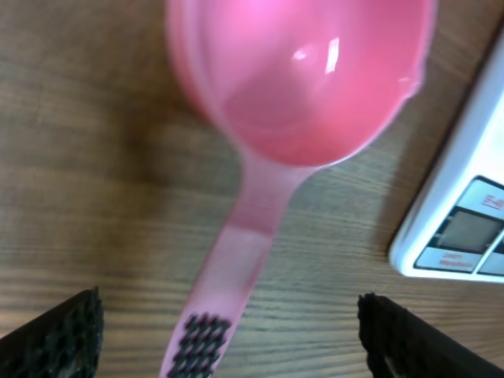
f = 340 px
**Question:** What distance is the scale at [490, 210] from the robot's fingertips?
**Answer:** 16.1cm

**Question:** Tell me the sideways offset of the scoop at [296, 72] relative to the end effector.
**Answer:** right by 2.0cm

**Question:** How much more forward travel do the fingers need to be level with the scoop at [296, 72]?
**Answer:** 5.1cm

